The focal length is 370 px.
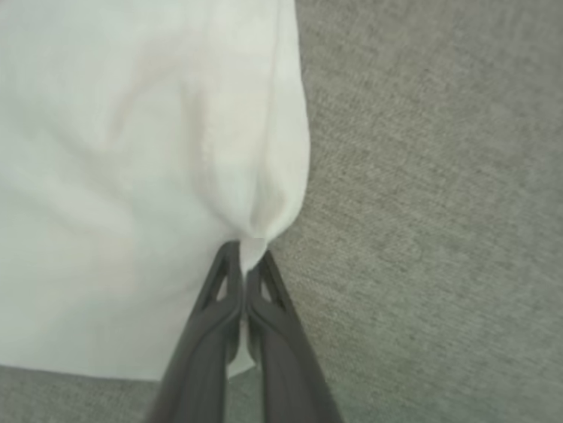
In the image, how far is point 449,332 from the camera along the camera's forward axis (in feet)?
0.354

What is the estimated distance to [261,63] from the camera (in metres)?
0.096

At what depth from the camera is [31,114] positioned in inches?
3.49

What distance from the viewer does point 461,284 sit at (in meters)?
0.108

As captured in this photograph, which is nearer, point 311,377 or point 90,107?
point 311,377

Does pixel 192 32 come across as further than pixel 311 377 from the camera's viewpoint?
Yes

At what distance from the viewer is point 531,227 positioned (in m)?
0.109

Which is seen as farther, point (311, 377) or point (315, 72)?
point (315, 72)

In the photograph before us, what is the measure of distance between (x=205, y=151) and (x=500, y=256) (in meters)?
0.084

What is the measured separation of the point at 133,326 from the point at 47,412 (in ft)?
0.123

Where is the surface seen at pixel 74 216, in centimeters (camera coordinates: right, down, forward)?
(-5.6, 0.1, 9.3)

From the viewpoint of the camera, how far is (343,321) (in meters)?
0.104

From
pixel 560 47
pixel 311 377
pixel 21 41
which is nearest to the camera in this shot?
pixel 311 377

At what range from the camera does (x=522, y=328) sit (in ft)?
0.363

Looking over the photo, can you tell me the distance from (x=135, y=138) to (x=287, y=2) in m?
0.052

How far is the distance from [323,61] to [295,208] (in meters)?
0.039

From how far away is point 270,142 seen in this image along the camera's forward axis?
9.7cm

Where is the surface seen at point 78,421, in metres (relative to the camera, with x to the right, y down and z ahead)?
(-0.059, 0.061, 0.099)

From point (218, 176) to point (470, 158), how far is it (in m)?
0.067

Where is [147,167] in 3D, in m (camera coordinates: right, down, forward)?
(-0.035, -0.012, 0.094)

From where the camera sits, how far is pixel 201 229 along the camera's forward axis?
0.097m

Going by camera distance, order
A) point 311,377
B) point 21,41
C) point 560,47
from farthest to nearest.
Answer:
point 560,47, point 21,41, point 311,377

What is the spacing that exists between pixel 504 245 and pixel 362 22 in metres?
0.071
